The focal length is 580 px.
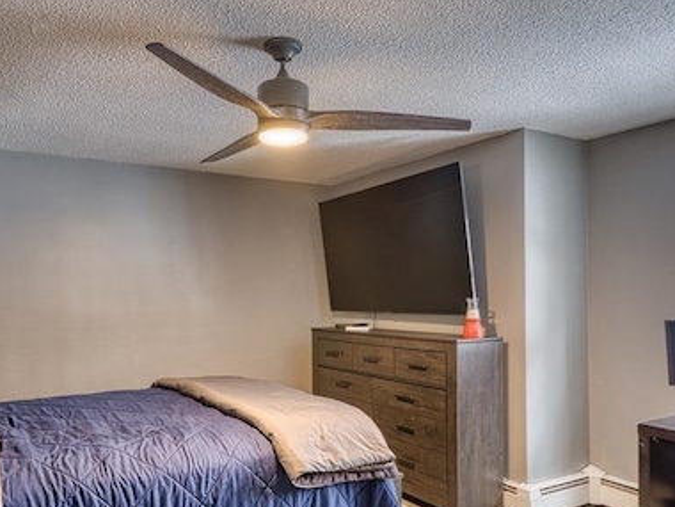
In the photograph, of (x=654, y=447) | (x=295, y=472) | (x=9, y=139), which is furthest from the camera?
(x=9, y=139)

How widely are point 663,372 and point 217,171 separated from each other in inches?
128

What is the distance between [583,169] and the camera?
3854 mm

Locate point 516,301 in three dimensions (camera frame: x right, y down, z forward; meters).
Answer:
(1.04, 0.29, 3.52)

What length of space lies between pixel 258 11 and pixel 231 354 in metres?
3.03

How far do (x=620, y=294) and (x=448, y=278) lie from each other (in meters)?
1.00

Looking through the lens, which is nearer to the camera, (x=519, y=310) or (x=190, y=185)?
(x=519, y=310)

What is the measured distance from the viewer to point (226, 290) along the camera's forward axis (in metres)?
4.51

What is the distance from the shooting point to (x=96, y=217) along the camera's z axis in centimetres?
398

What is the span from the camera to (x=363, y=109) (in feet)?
10.00

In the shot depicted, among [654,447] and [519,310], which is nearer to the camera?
[654,447]

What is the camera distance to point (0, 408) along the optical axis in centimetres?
278

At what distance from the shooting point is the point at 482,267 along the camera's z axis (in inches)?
148

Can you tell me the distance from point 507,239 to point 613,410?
124cm

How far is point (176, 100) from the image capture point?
2.83 metres

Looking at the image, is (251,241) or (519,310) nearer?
(519,310)

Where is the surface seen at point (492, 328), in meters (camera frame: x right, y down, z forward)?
(0.95, 0.47, 3.66)

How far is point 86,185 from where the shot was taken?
3948mm

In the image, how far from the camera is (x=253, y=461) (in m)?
2.17

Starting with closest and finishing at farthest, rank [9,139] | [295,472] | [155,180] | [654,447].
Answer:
[295,472] → [654,447] → [9,139] → [155,180]

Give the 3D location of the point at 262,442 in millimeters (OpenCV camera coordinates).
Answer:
(-306, 760, 2266)

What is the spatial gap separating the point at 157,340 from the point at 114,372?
0.38 metres

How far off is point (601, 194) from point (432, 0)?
2278 mm
